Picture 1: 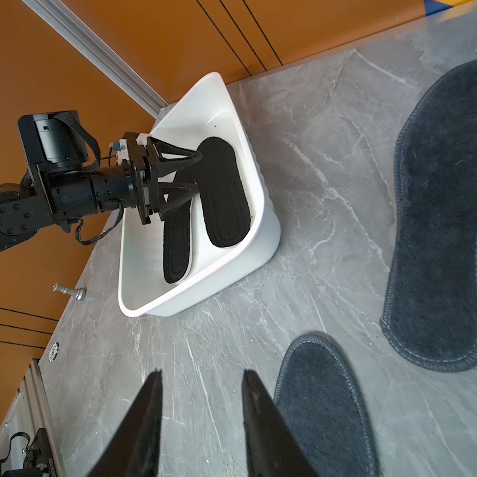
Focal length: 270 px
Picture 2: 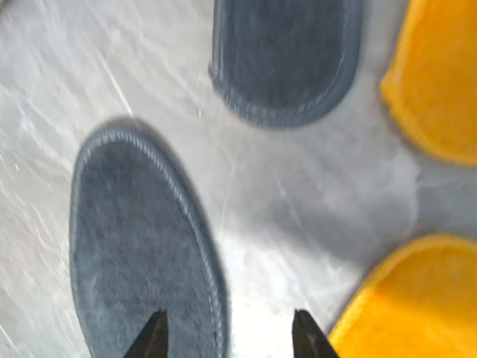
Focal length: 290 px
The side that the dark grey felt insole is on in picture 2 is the left.
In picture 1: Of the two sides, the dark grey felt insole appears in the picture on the right.
